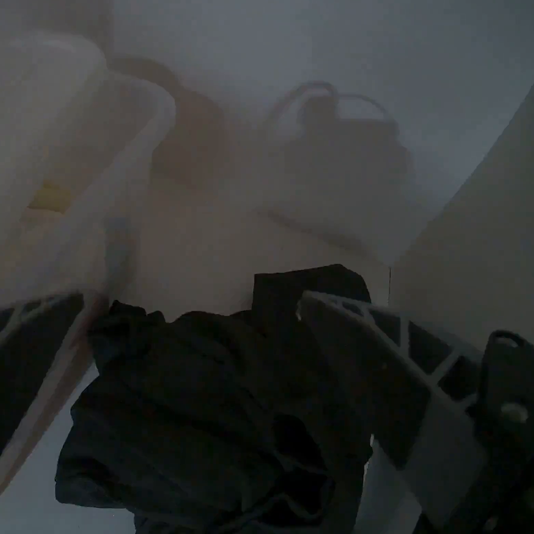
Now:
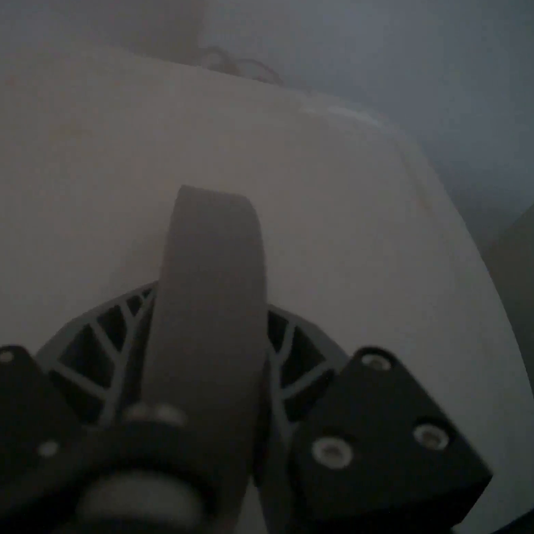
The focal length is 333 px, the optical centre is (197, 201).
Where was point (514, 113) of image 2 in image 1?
[392, 94]
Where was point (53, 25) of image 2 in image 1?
[22, 26]
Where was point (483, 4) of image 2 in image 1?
out of view
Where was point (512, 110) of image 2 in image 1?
[388, 91]
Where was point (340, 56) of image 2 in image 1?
[211, 45]
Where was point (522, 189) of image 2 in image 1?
[430, 183]
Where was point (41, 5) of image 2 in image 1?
[14, 12]
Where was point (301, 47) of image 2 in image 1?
[180, 39]
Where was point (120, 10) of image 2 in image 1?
[59, 14]
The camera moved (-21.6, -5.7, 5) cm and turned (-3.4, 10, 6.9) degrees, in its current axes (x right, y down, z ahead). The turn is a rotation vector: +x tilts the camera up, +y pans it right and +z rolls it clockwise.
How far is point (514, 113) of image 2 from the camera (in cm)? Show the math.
In image 1: (392, 94)
Lens distortion: too large to triangulate
Depth ≈ 30.4 cm
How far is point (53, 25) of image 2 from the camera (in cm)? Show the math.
In image 1: (22, 26)
Lens distortion: too large to triangulate
Depth ≈ 35.3 cm
